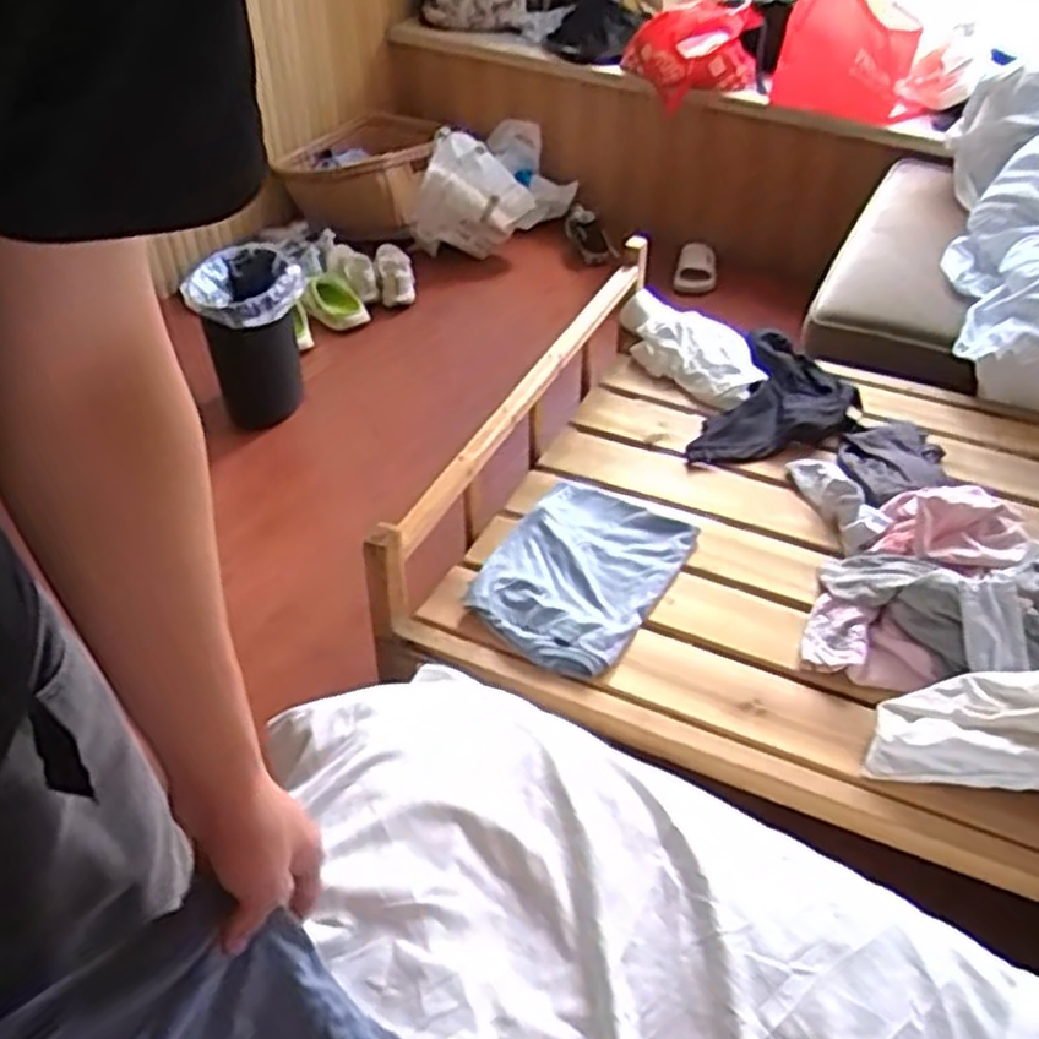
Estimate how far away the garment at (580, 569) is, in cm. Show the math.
Endpoints: (628, 500), (520, 654)
Real size ≈ 27.2 cm
Size in the image = √((628 - 520)² + (654 - 500)²) = 188 px
Focal length ≈ 940 px
Depth = focal length × real size / size in the image = 940 × 27.2 / 188 = 136.0 cm
